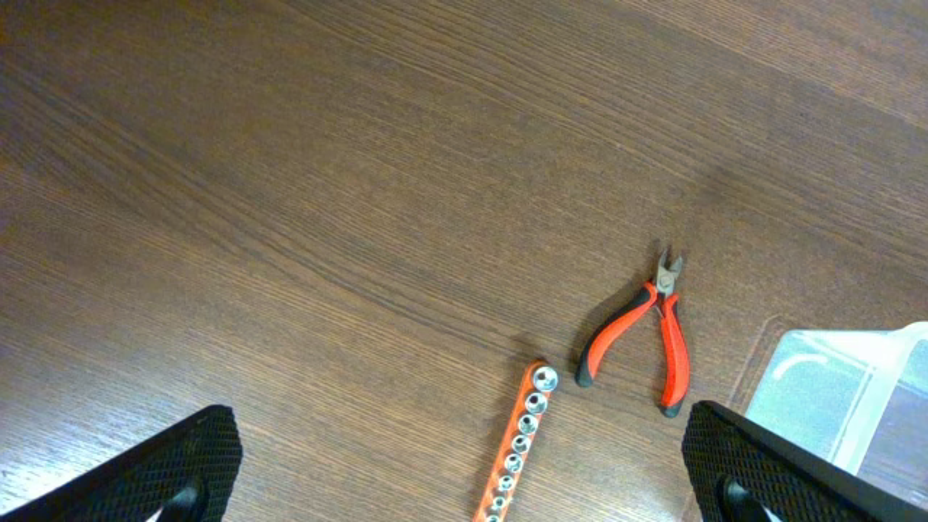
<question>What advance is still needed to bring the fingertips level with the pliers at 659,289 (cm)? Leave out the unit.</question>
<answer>20.7</answer>
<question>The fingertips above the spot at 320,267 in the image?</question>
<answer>no</answer>
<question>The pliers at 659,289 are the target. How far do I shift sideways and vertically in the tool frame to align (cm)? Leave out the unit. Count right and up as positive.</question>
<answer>(13.1, -8.4)</answer>
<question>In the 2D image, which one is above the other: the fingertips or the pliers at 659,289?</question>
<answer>the pliers at 659,289</answer>
